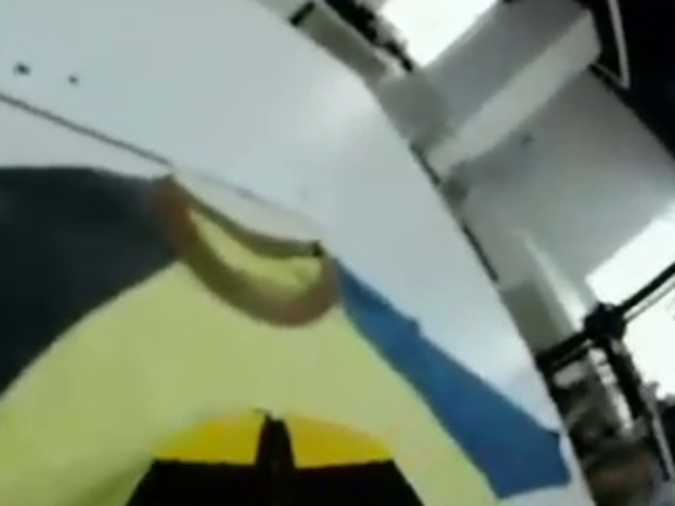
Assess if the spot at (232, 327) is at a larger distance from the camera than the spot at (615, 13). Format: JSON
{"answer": false}

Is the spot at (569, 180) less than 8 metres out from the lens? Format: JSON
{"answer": true}

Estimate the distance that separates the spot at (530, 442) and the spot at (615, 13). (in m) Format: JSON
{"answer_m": 4.00}

